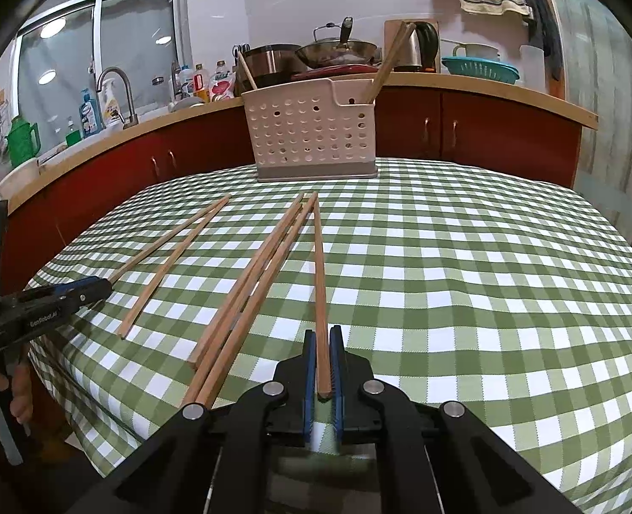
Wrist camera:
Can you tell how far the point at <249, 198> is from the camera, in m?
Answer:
approximately 0.336 m
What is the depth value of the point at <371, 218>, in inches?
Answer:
approximately 9.6 in
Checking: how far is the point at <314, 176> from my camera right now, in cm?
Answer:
approximately 36.3 cm
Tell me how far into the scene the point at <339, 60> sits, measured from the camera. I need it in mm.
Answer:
approximately 756 mm
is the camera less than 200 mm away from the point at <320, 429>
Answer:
yes
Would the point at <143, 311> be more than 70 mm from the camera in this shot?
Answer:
yes
